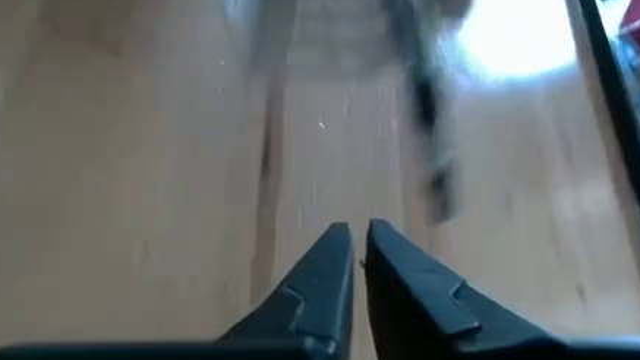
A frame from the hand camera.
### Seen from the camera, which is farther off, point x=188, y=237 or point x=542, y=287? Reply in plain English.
Comparing how far point x=188, y=237 and point x=542, y=287 are from the camera, the farther is point x=542, y=287.

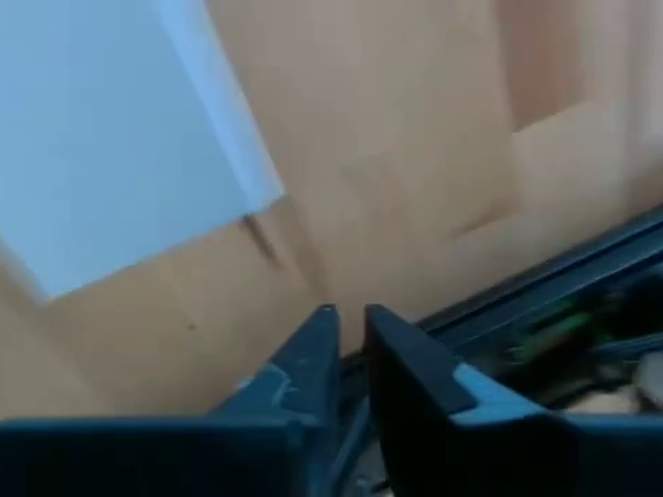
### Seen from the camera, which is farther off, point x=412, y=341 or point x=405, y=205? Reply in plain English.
Comparing how far point x=412, y=341 and point x=405, y=205 are from the camera, the farther is point x=405, y=205.

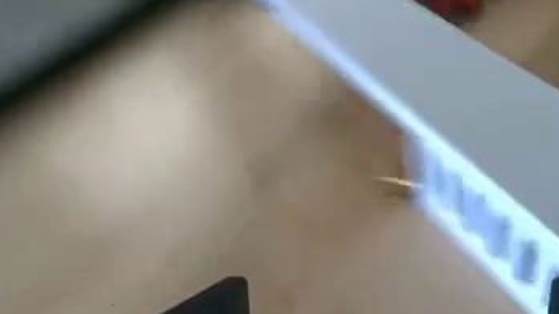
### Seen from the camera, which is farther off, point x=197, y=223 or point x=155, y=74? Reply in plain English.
Comparing how far point x=197, y=223 and point x=155, y=74 are from the camera, the farther is point x=155, y=74.

